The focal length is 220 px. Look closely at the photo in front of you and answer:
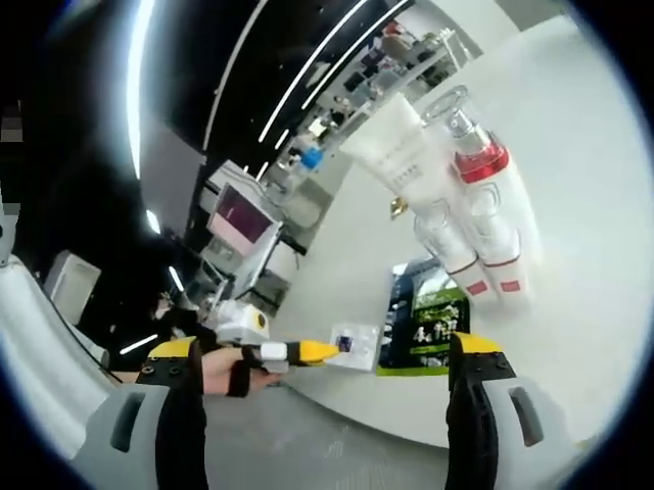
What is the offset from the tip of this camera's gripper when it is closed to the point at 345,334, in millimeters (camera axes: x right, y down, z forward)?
(23, 84, 191)

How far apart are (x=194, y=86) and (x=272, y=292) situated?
2837 millimetres

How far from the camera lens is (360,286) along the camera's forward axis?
372 mm

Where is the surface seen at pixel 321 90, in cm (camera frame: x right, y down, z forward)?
(-6.0, -328.8, 372.4)

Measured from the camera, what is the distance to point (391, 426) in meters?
0.15

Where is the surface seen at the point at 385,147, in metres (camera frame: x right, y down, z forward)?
(0.041, -0.066, 0.131)

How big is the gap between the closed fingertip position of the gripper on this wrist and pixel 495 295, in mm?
126

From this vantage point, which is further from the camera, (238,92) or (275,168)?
(275,168)

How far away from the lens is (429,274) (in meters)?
0.25

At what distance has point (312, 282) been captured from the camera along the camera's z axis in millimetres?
568

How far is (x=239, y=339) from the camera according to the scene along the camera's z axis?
27.4 centimetres

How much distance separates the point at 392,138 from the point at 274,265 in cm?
177.2

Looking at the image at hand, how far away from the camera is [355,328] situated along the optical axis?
1.016 ft

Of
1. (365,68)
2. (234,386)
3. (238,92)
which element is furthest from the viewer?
(365,68)

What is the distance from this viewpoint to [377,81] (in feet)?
10.19

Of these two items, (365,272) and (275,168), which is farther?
(275,168)

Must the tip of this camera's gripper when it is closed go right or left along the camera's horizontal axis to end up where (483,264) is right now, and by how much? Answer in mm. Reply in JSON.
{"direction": "right", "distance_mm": 92}

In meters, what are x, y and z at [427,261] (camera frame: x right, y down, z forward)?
(0.137, 0.021, 0.264)

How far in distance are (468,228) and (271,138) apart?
16.388ft

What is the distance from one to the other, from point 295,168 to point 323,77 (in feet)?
7.60

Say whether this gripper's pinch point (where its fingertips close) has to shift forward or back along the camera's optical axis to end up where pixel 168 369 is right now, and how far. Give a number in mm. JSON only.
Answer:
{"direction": "back", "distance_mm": 63}

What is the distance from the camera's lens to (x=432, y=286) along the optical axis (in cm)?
23.1

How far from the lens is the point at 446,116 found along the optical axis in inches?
3.67

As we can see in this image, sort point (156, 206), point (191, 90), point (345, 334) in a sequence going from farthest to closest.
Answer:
1. point (191, 90)
2. point (156, 206)
3. point (345, 334)

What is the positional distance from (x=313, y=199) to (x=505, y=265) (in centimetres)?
353.9

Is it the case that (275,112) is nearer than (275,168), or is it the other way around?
(275,112)

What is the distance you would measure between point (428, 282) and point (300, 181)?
129.10 inches
